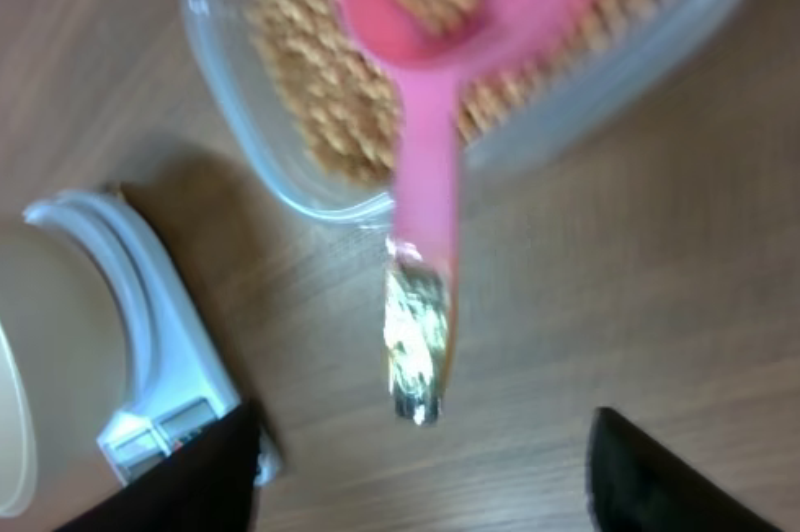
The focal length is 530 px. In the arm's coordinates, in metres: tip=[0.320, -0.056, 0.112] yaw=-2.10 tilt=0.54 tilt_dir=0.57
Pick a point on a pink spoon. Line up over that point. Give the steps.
Pink spoon: at (433, 43)
Going straight down, the gripper lands at: (581, 275)
Gap right in the image ≈ -0.034 m
Gap up in the image ≈ 0.078 m
Image right, in the arm's axes = (cos(yaw), sin(yaw)) = (cos(-2.10), sin(-2.10)) = (-0.505, -0.863)
Image up, in the arm's axes = (-sin(yaw), cos(yaw)) = (0.863, -0.505)
Move = gap right × image right + gap up × image up = -0.034 × (-0.505, -0.863) + 0.078 × (0.863, -0.505) = (0.084, -0.010) m
New position = tip + move = (0.320, -0.056) + (0.084, -0.010) = (0.404, -0.066) m
Length of the move = √(0.084² + (-0.010)²) = 0.085 m
Lined up already (within 0.02 m)? 0.085 ≥ 0.02, so no
